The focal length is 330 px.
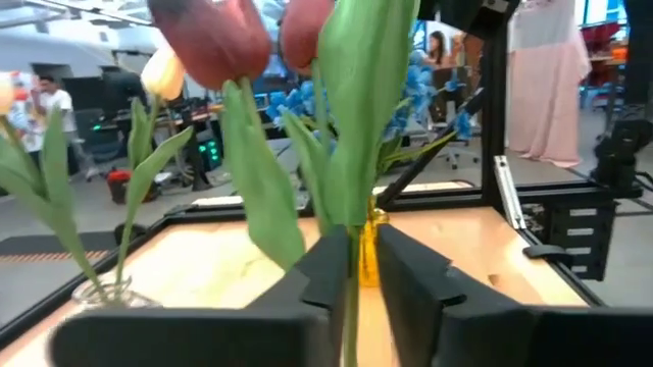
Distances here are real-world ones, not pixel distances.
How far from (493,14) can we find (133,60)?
18.094 ft

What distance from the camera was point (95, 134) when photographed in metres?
4.44

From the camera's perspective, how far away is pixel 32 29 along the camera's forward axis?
4.39 m

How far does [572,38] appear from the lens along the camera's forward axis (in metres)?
3.16

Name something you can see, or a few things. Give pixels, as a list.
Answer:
- upright tulip stem (353, 254)
- green tulip stem (351, 285)

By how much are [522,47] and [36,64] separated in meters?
6.22

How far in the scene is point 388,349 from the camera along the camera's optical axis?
0.36m

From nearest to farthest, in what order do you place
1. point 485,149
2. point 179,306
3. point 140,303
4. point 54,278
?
point 140,303 → point 179,306 → point 485,149 → point 54,278

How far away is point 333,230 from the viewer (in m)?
0.10

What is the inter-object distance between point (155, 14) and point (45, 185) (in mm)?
181

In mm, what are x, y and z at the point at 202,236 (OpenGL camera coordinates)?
(-270, -106, -705)

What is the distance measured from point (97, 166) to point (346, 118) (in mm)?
5725

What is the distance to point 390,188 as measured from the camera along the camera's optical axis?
705 millimetres

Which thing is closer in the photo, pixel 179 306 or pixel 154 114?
pixel 154 114

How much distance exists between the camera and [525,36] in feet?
11.60

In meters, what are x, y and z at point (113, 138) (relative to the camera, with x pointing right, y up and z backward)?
(-2.878, 0.649, -4.381)

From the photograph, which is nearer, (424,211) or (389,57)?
(389,57)

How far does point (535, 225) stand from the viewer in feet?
2.26
